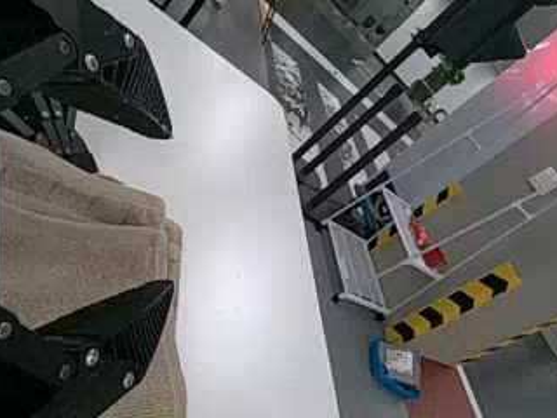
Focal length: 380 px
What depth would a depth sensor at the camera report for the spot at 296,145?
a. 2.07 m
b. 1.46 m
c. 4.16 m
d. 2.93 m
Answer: d
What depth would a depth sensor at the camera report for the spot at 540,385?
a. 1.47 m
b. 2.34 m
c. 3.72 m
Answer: c
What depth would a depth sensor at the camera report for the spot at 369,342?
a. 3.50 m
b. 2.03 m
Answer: b
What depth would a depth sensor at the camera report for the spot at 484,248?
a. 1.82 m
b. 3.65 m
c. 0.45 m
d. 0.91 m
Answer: a
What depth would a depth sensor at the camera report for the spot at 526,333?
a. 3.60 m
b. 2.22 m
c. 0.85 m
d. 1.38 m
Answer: b
